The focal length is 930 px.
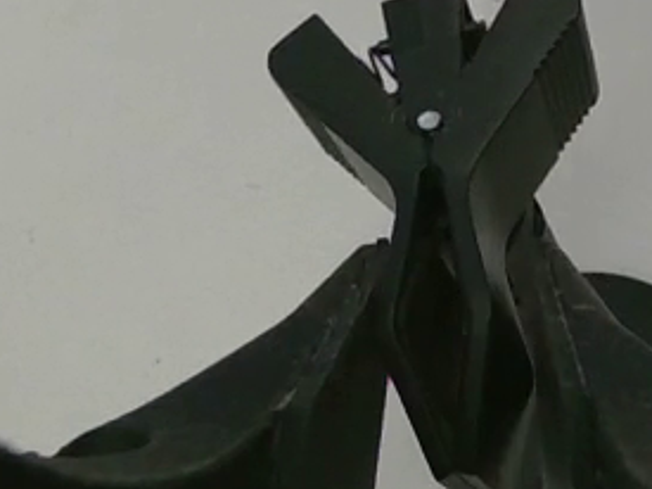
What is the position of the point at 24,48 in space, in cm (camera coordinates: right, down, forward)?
(-15.5, -10.4, 51.4)

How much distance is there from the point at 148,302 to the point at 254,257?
0.050 meters

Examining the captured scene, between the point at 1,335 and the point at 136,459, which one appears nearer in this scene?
the point at 136,459

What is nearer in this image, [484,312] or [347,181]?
[484,312]

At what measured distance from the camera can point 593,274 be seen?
1.134 ft

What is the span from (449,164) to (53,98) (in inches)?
15.64

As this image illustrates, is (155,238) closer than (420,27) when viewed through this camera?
No

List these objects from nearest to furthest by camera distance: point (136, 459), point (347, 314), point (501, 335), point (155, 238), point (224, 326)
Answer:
point (136, 459) < point (347, 314) < point (501, 335) < point (224, 326) < point (155, 238)

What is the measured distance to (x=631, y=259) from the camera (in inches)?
13.71

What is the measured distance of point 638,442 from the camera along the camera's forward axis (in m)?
0.072

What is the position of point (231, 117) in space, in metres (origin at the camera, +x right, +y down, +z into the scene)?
(-0.043, -0.060, 0.446)

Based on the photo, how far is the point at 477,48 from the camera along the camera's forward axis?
14.1 centimetres

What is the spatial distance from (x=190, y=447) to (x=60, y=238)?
1.280 feet

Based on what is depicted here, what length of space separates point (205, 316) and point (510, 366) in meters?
0.278

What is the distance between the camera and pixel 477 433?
0.135 meters

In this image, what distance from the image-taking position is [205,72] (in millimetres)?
464

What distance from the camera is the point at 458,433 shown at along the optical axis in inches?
5.29

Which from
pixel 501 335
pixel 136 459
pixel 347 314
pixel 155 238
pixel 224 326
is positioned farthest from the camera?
pixel 155 238

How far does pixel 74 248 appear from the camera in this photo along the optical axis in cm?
44.7

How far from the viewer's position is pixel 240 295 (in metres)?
0.405

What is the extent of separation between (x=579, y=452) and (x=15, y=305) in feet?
1.317

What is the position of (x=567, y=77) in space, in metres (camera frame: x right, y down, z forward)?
(0.038, -0.026, 0.141)

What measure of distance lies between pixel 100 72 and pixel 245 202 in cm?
12.1
